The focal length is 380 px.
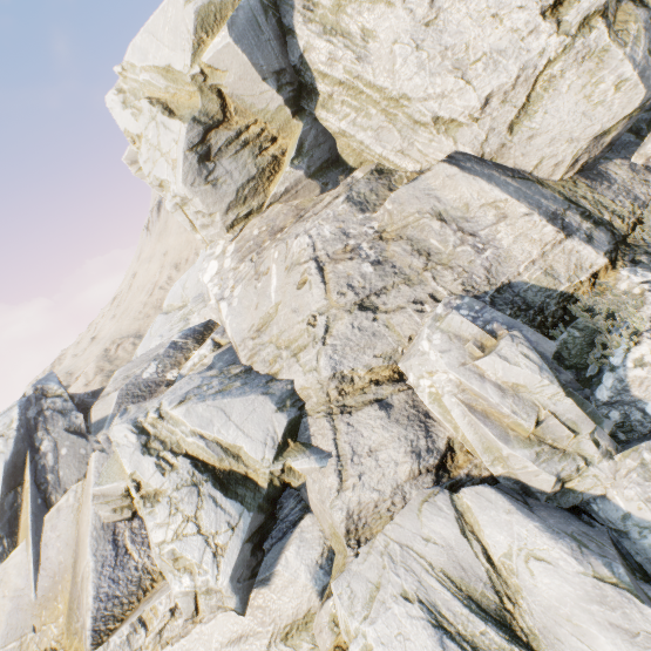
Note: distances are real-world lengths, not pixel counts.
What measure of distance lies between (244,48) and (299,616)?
1488 cm

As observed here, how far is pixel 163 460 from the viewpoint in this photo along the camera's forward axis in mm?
9144

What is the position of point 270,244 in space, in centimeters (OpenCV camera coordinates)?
(-194, -287, 1333)

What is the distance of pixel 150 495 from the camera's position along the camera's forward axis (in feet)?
29.6

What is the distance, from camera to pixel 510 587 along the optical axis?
5.96 m

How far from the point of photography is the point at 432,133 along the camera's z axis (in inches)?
449

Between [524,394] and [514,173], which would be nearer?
[524,394]

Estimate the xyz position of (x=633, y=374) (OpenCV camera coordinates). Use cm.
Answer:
(598, 95, 712)

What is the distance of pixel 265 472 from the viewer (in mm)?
8583

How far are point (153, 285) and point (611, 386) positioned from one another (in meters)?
44.1

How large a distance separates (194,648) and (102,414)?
25.1ft

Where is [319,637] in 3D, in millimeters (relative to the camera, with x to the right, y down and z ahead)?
(-102, 5856, 7100)

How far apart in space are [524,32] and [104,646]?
1769 centimetres

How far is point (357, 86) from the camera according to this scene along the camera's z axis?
11869 mm

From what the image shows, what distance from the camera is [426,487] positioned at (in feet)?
24.7

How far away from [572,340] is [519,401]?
8.59ft

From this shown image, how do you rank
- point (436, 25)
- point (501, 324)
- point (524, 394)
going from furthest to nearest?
point (436, 25) → point (501, 324) → point (524, 394)

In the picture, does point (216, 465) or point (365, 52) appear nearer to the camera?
point (216, 465)

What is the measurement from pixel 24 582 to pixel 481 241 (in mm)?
15277

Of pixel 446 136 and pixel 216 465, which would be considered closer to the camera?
pixel 216 465

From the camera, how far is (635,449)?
630 cm

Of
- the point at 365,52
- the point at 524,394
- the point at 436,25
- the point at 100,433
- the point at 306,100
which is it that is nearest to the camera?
the point at 524,394

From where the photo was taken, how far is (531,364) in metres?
6.74
